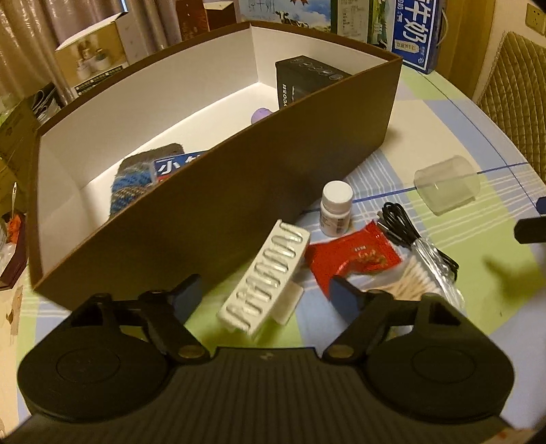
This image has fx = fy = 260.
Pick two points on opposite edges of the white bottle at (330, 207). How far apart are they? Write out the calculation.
True span ≈ 2.6 cm
Endpoints: (320, 206), (350, 210)
Apparent span = sqrt((350 - 320)^2 + (210 - 206)^2) = 30 px
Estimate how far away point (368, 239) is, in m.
0.188
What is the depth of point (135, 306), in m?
0.083
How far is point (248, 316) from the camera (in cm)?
14.6
